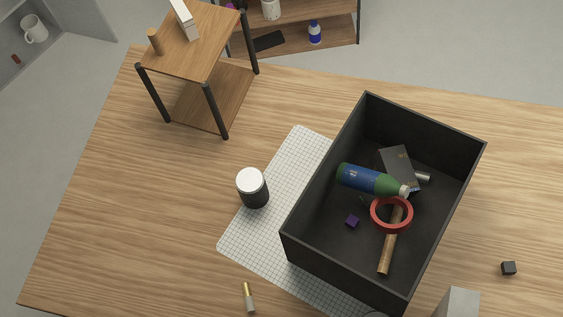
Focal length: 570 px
Which lies at a shorter distance from the camera: the spot at (107, 65) or the spot at (368, 218)? Reply in plain English. -> From the camera's viewpoint, the closer of the spot at (107, 65) and the spot at (368, 218) is the spot at (368, 218).
Which lies at a shorter distance from the camera: the spot at (23, 68) or the cylinder at (156, 42)? Reply in plain English. -> From the camera's viewpoint, the closer of the spot at (23, 68) and the cylinder at (156, 42) is the cylinder at (156, 42).
What's the range from the camera to the battery at (248, 297)? Reply in plain English. -> The battery at (248, 297) has a depth from the camera of 1.35 meters.
Tell me how far into the scene the cube at (508, 268) sits, measured from the camera. Reply in plain English. -> The cube at (508, 268) sits 1.31 meters from the camera.
